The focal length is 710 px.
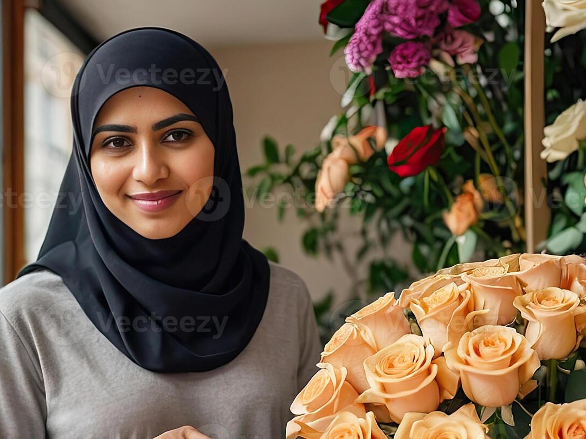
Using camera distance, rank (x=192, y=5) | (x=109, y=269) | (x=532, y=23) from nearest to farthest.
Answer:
(x=109, y=269)
(x=532, y=23)
(x=192, y=5)

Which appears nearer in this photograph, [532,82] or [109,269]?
[109,269]

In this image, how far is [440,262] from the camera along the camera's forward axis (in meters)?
1.51

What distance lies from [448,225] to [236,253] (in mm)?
618

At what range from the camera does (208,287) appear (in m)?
1.00

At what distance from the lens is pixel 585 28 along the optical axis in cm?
125

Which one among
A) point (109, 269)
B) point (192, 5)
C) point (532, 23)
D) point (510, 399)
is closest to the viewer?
point (510, 399)

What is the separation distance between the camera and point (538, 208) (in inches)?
52.1

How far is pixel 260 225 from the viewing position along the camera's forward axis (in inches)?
114

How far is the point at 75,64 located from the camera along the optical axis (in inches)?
108

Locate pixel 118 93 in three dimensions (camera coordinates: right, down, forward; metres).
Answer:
(-0.22, -0.16, 0.90)

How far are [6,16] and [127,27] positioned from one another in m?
0.52

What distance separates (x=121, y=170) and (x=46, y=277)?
0.63 feet

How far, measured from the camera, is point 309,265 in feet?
9.93

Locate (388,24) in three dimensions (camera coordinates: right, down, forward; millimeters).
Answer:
(171, -354, 1311)

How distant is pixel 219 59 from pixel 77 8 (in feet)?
2.08

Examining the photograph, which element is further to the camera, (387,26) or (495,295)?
(387,26)

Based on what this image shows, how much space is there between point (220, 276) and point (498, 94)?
76cm

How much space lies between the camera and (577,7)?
1.05 metres

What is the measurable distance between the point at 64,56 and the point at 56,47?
48mm

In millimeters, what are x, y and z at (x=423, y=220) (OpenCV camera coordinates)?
(295, 1, 1658)

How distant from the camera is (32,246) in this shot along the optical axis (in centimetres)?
270

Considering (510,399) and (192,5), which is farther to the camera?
(192,5)
